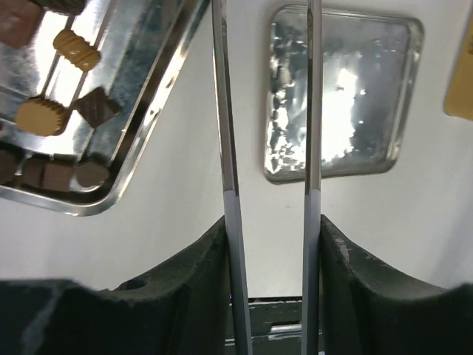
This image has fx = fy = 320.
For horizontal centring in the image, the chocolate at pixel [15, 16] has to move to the right.
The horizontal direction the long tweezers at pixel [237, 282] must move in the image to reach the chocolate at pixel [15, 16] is left.
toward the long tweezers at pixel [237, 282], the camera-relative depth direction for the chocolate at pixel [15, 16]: closer
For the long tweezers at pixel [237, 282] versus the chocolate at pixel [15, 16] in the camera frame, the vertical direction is down.
